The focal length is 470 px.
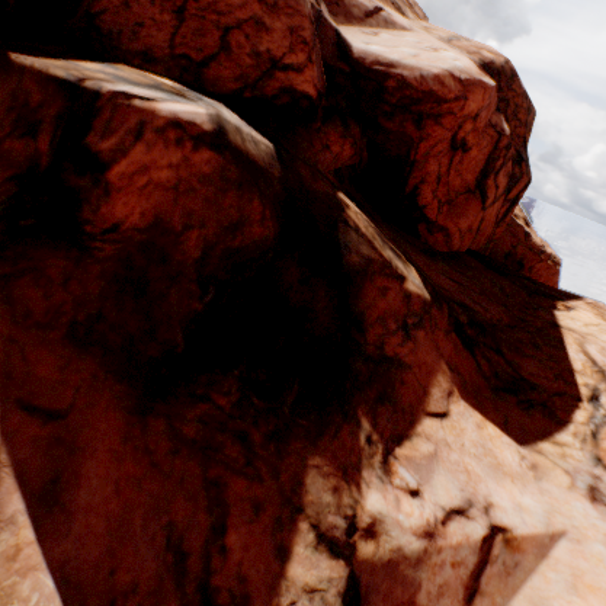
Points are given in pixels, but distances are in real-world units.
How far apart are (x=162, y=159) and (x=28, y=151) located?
5.68ft

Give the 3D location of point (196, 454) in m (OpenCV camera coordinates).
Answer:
(-1.33, 1.92, 6.74)

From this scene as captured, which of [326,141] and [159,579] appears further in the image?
[326,141]

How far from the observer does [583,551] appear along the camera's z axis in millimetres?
8025

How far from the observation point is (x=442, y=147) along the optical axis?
42.8 ft

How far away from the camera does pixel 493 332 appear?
1185 cm

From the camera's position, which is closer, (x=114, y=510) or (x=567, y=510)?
(x=114, y=510)

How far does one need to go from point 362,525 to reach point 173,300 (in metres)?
4.35

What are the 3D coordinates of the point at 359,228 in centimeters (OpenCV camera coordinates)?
(123, -161, 962)

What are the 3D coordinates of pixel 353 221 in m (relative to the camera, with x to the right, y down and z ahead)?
(1.11, -1.76, 9.61)

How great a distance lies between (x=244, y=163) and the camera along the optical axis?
291 inches

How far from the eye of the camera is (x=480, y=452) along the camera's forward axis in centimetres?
892

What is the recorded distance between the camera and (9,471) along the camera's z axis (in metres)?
5.36

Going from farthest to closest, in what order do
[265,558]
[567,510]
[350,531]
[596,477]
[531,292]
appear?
1. [531,292]
2. [596,477]
3. [567,510]
4. [350,531]
5. [265,558]

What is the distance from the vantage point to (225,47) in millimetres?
9641

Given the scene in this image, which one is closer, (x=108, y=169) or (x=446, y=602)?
(x=108, y=169)

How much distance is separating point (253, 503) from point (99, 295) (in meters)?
3.53

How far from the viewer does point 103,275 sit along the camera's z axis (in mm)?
7079

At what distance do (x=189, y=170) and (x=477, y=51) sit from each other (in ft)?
52.6

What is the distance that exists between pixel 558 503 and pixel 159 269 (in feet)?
26.9

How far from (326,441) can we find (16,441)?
395cm

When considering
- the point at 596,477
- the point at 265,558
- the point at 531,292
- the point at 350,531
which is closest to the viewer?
the point at 265,558

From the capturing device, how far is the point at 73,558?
532 cm
